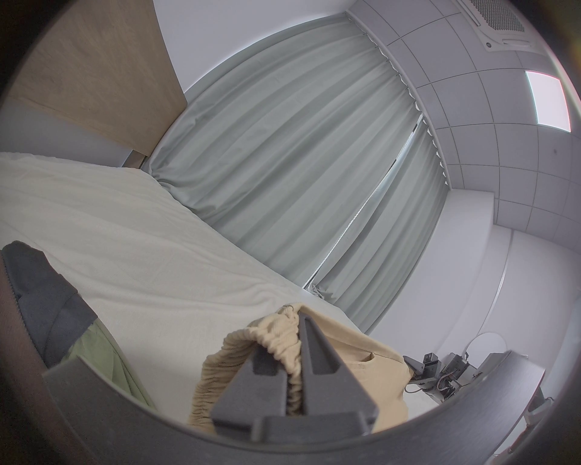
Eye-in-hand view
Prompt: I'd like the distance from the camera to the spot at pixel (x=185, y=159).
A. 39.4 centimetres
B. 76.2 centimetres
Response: B. 76.2 centimetres

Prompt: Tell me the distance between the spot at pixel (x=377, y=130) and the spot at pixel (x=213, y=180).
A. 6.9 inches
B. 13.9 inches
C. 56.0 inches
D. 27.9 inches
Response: C. 56.0 inches

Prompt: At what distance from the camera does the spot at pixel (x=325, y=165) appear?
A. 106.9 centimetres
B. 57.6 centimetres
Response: A. 106.9 centimetres

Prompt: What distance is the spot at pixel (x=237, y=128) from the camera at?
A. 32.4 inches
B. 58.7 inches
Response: A. 32.4 inches

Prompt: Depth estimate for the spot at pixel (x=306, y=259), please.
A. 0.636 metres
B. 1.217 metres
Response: B. 1.217 metres

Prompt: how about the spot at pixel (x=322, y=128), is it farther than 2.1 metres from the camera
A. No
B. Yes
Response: A. No

